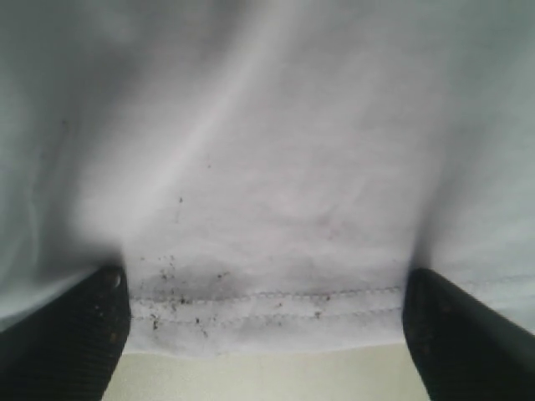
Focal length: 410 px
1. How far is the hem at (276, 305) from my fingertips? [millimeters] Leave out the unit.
7
